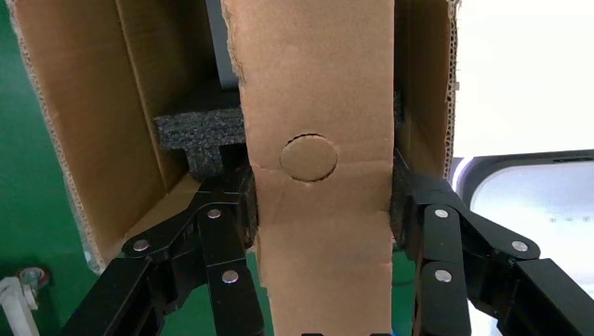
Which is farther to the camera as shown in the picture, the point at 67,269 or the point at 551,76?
the point at 67,269

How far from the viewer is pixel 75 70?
0.319m

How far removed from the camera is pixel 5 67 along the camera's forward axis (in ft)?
3.625

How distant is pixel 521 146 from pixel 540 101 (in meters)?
0.058

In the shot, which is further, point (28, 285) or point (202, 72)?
point (28, 285)

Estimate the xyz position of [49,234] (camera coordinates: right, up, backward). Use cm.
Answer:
(-83.3, -22.3, -135.1)

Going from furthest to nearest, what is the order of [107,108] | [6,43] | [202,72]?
[6,43]
[202,72]
[107,108]

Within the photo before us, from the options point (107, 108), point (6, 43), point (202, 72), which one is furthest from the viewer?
point (6, 43)

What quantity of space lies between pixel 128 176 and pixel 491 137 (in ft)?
1.384

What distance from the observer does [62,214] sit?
1.315 meters

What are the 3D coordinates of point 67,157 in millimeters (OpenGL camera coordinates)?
(-175, 8, -304)

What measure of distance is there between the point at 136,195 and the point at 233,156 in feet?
0.388

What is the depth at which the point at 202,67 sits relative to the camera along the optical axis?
56.8 centimetres

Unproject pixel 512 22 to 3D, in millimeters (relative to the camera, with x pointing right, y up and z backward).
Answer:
(237, 160, -438)

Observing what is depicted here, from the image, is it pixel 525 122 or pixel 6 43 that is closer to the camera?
pixel 525 122

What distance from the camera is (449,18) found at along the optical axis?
0.256 metres

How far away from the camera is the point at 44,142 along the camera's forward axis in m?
1.206

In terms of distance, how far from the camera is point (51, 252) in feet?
4.540

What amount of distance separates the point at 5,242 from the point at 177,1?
130.2cm

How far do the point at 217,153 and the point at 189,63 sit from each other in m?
0.153

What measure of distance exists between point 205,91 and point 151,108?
0.093 metres

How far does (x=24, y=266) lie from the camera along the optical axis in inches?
55.66

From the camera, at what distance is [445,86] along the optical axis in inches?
10.99
